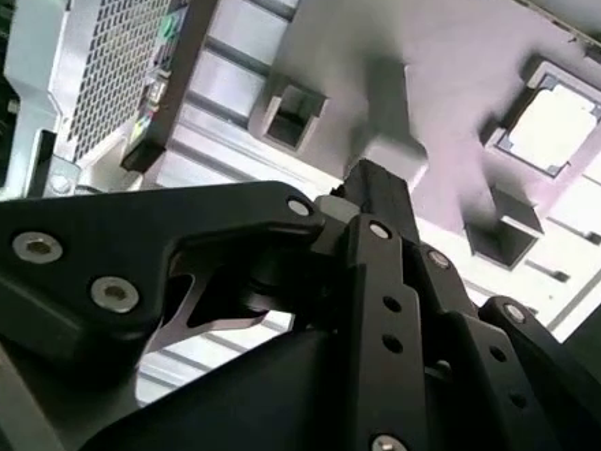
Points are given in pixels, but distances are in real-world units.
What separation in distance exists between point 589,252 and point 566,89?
14.0cm

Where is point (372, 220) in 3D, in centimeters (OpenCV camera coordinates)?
(1.7, -0.1, 12.4)

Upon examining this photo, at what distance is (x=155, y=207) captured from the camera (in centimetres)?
9.7

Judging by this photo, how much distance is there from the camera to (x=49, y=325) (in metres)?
0.071

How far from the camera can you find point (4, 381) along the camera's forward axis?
0.075 m

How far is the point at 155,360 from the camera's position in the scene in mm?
507

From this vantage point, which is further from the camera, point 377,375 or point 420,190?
point 420,190

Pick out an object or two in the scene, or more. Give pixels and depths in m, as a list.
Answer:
- black linkage plates [133, 257]: 0.084 m

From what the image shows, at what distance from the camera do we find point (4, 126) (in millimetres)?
361

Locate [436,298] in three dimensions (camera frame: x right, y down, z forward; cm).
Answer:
(2.8, 1.5, 11.1)

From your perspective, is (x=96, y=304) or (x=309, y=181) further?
(x=309, y=181)

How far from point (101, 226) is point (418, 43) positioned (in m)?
0.286

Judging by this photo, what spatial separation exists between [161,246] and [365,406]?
4.1 centimetres

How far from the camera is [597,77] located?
32.4cm

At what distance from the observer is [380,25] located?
12.87 inches

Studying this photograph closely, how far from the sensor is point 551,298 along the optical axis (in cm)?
41.9

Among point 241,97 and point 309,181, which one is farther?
point 309,181

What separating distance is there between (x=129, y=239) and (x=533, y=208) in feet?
1.120
